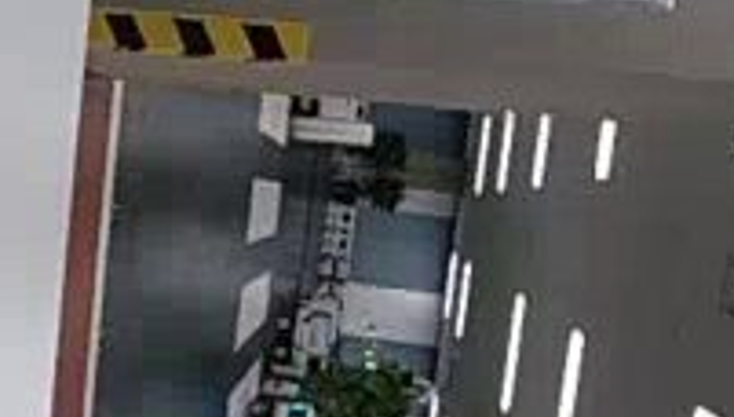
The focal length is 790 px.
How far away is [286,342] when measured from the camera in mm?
9589

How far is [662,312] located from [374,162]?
364.83 inches

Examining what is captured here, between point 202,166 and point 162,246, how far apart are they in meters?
0.890

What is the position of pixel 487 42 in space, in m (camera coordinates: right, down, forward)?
(0.278, -0.400, 2.035)

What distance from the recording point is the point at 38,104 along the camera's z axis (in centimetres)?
44.6

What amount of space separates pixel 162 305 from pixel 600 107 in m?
2.528

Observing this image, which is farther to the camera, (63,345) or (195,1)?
(63,345)

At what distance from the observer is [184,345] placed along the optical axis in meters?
4.719

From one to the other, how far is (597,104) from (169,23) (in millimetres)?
1252

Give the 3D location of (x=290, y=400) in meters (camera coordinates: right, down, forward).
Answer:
(-0.785, 1.940, 7.905)

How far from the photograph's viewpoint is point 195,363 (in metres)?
5.082

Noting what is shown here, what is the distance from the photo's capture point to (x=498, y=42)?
2034 mm

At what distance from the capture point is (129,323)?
361.3 cm

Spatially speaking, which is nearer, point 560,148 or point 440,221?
point 560,148

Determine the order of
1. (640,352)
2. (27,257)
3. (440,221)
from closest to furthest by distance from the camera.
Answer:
(27,257), (640,352), (440,221)

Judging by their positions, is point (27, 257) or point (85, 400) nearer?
point (27, 257)

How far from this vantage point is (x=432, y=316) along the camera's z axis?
1419.2 cm

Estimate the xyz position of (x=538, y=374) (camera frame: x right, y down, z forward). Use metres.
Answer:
(1.504, 1.514, 7.472)

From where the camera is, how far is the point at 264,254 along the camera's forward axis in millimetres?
7670

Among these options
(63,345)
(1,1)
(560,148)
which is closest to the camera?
(1,1)

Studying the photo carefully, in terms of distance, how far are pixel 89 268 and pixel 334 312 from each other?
24.040ft

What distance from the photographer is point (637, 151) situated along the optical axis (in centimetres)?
568.7

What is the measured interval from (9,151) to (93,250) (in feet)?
8.845
